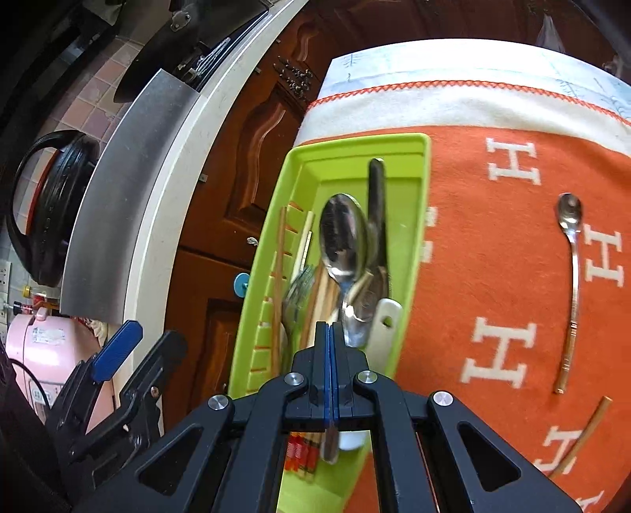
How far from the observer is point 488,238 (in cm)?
14.3

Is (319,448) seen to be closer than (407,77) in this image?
Yes

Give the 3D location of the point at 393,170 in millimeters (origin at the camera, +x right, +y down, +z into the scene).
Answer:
(53, -80, 177)

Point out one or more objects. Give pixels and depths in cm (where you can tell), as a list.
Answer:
- orange cloth (492,284): 13.7 cm
- green tray (417,189)
- small spoon (575,277)

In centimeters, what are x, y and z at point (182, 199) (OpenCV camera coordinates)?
(-16.3, -8.1, 23.0)

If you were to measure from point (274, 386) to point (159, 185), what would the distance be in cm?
28.0

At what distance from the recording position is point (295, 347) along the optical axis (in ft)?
0.631

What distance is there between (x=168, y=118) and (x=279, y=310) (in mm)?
311

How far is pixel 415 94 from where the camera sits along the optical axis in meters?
0.192

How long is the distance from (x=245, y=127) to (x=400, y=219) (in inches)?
11.76

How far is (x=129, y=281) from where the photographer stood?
8.53 inches

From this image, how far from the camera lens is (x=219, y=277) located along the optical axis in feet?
1.019

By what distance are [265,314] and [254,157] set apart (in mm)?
279

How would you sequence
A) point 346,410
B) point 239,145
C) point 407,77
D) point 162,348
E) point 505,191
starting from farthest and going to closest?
point 239,145 → point 407,77 → point 505,191 → point 162,348 → point 346,410

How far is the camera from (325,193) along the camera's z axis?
0.218 m

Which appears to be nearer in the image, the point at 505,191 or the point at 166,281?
the point at 505,191

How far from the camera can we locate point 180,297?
25.8 centimetres

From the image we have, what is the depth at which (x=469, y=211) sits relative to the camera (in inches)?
6.03
